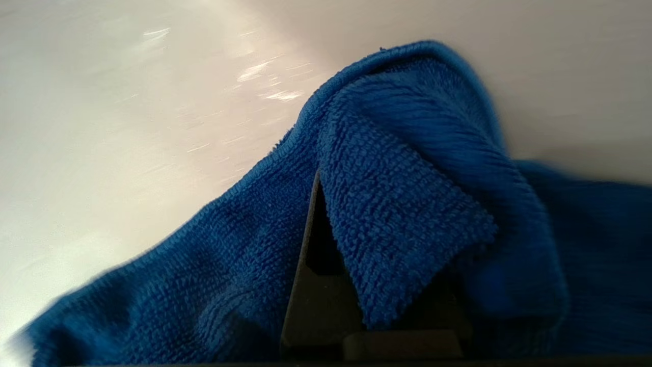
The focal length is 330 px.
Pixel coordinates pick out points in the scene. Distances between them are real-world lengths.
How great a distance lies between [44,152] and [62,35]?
2.16 inches

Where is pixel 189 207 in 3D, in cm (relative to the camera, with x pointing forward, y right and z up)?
(16.7, -7.1, -1.2)

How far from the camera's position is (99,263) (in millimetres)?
161

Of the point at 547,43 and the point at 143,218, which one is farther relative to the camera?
the point at 143,218

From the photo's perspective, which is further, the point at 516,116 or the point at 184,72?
the point at 184,72

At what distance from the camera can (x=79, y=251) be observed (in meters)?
0.159

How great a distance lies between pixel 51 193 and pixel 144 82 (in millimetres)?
69

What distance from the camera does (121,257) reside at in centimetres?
16.2

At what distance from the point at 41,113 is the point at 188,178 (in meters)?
0.071

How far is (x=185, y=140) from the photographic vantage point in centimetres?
16.8

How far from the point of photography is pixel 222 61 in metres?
0.164

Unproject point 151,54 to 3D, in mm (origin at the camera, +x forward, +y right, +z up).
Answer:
(163, -88, 65)

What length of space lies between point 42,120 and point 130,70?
0.149 ft

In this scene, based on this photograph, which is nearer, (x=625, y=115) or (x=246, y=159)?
(x=625, y=115)

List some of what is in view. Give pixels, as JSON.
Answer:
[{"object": "towel", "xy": [408, 213]}]

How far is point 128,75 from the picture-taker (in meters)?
0.162

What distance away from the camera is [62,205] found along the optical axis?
0.156 m

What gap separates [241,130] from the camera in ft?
0.554
